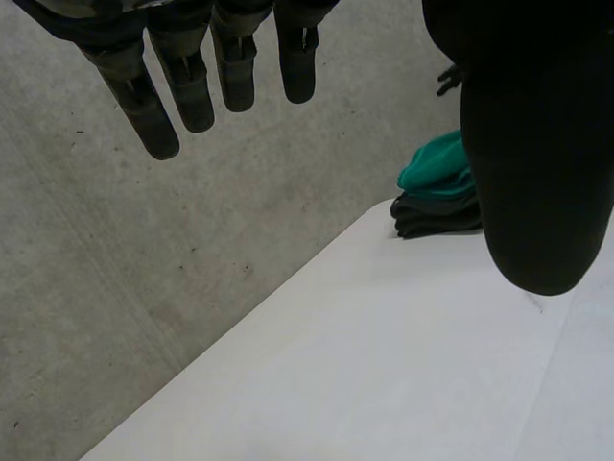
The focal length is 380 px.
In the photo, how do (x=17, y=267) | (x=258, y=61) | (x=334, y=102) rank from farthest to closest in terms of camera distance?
(x=334, y=102) > (x=258, y=61) > (x=17, y=267)

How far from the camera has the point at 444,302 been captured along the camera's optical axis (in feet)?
1.554

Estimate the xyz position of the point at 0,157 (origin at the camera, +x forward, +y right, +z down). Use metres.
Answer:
(0.530, -0.436, -0.109)

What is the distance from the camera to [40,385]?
534mm

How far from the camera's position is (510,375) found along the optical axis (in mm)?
332

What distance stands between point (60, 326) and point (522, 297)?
2.053 ft

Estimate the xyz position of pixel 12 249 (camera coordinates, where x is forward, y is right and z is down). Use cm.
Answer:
(52.9, -41.8, 2.2)

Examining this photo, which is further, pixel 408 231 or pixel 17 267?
pixel 408 231

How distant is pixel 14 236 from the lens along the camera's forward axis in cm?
53.2

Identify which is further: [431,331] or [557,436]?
[431,331]

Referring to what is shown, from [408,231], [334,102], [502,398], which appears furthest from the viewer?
[334,102]

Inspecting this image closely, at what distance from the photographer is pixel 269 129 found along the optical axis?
83.1cm

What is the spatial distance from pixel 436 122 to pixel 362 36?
1.289ft

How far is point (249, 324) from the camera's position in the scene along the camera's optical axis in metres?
0.702

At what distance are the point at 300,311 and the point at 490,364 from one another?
34.3cm

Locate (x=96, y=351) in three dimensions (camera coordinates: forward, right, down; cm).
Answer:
(58.2, -33.0, 18.4)

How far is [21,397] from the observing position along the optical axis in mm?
520

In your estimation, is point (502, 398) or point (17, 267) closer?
point (502, 398)

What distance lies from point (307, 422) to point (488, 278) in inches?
11.09

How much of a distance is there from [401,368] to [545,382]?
13.6 cm

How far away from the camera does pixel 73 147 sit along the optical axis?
0.588 meters

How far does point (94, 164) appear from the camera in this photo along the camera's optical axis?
0.605 metres

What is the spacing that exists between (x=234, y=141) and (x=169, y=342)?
40.7 centimetres
